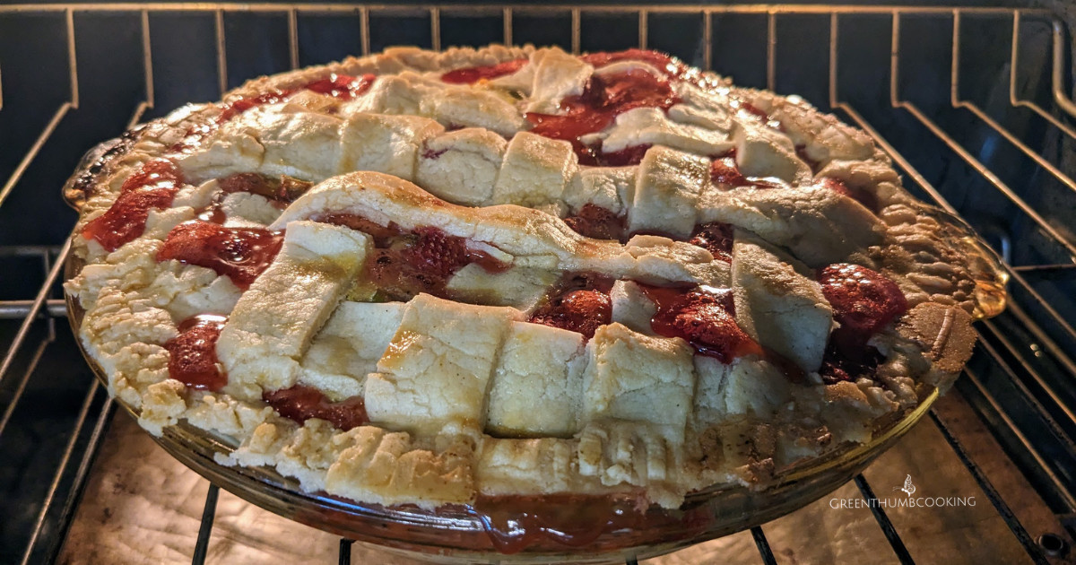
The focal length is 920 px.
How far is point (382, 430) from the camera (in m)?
0.207
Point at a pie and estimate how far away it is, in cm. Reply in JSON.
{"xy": [517, 279], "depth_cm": 24.0}
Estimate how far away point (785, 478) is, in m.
0.205
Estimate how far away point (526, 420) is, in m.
0.213
